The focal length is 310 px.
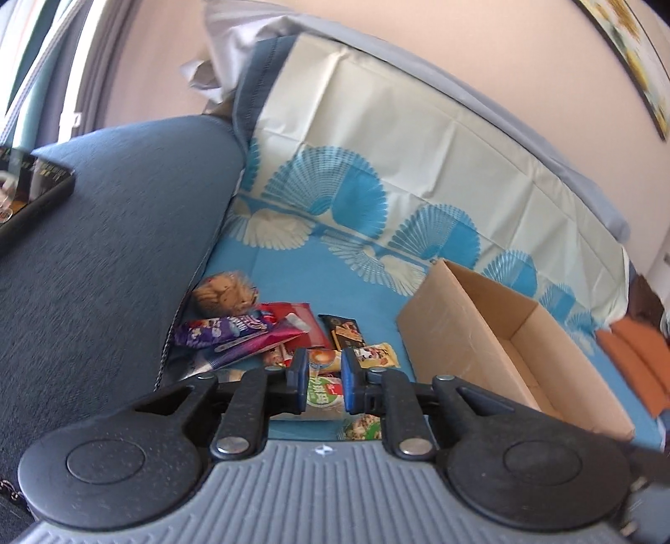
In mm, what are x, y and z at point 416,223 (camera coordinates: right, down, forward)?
(203, -127, 678)

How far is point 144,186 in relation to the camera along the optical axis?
0.192 m

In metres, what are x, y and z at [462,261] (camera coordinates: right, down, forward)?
(0.348, -0.045, 0.745)

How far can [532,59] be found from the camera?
2.110 ft

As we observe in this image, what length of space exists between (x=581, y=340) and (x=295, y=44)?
1.321 metres

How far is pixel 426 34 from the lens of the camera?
0.614 metres

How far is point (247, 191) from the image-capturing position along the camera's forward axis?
1.908 ft

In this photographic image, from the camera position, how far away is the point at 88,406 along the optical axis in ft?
0.296

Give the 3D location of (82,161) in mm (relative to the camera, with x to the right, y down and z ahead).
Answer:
(-164, -79, 150)

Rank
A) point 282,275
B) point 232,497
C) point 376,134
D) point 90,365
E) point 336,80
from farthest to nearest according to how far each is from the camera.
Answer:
1. point 376,134
2. point 336,80
3. point 282,275
4. point 90,365
5. point 232,497

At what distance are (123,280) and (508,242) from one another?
875mm

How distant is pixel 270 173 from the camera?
57.4cm

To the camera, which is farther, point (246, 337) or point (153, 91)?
point (153, 91)

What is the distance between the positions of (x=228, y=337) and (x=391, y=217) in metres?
0.478

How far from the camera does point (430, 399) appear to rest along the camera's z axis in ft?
0.281

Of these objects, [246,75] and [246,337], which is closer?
[246,337]

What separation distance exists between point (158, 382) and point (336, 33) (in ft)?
2.248

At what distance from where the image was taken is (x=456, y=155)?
0.642 m

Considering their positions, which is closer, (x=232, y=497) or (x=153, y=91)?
(x=232, y=497)

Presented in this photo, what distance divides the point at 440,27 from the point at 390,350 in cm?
85.2

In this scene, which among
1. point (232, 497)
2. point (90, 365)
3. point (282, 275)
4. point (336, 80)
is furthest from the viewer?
point (336, 80)

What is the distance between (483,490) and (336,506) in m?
0.028

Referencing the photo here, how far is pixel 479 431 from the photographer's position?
61mm
